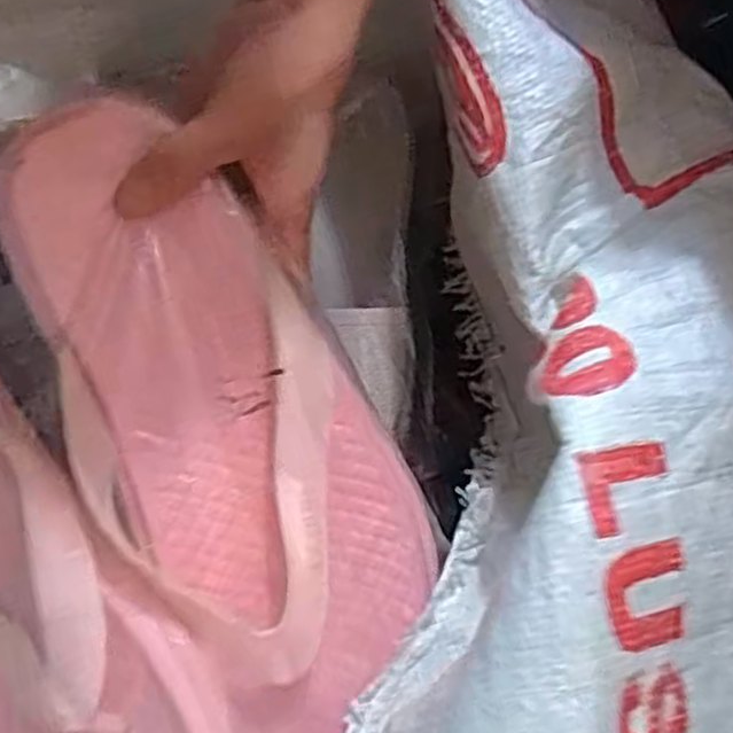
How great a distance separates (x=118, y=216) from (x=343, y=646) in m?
0.183

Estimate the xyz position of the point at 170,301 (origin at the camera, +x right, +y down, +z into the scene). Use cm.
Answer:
(-7.1, -2.4, 31.5)

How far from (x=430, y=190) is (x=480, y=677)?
0.880 feet

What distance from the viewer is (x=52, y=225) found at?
0.997 feet

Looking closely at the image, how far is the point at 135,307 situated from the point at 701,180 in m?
0.226

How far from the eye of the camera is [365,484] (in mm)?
343

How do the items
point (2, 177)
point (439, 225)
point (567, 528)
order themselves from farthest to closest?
point (439, 225)
point (2, 177)
point (567, 528)

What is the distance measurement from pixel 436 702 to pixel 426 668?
43 mm

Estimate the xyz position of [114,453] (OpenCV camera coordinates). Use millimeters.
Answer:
(-90, 30, 315)

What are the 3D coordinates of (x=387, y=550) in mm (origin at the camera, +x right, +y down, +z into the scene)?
(8, 70, 349)

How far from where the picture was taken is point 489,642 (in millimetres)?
279

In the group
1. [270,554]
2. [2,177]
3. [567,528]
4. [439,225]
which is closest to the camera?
[567,528]

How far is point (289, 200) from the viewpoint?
1.087 ft

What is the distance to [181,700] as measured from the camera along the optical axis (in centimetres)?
30.0

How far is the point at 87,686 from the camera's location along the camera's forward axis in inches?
11.63

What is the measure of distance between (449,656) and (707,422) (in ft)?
0.427

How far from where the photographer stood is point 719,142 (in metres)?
0.356

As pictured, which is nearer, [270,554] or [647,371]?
[647,371]

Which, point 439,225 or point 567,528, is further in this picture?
point 439,225

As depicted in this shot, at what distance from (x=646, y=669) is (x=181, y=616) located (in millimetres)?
151

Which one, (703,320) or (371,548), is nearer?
(703,320)

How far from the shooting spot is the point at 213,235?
0.320 metres

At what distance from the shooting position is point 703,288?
312 mm
